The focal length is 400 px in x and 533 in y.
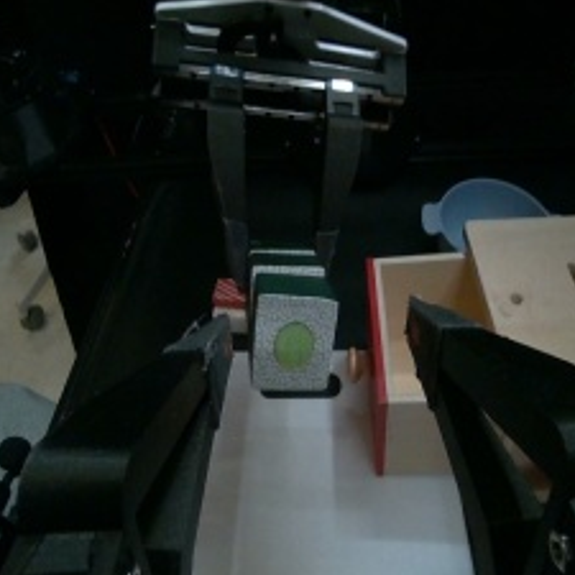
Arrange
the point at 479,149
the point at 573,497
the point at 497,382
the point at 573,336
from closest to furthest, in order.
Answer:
the point at 573,497
the point at 497,382
the point at 573,336
the point at 479,149

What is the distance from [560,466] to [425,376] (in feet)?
0.194

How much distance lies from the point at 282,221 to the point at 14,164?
40.9cm

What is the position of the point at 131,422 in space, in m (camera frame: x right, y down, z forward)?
(-0.032, 0.021, 0.084)

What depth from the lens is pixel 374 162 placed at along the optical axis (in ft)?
1.846

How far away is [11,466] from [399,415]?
1.101 ft

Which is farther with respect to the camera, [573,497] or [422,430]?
[422,430]

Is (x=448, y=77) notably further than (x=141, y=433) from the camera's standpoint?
Yes

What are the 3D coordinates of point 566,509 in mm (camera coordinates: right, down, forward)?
(51, 31, 72)

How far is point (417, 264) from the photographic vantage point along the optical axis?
14.09 inches

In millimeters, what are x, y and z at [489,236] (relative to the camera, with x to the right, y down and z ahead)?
(177, -34, 344)

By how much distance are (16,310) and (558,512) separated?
1.601 metres

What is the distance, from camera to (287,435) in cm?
38.3

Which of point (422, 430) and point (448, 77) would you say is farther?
point (448, 77)

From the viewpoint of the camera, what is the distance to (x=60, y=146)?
0.629 m

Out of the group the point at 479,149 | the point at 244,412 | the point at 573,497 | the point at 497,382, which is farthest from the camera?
the point at 479,149

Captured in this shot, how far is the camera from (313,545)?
32.9 centimetres

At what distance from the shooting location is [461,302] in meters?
0.377

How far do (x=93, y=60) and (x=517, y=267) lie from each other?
700mm

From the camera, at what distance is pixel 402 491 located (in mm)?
343

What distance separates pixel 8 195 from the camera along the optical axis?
24.66 inches

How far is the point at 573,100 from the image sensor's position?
676 millimetres

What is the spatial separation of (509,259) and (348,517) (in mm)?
211
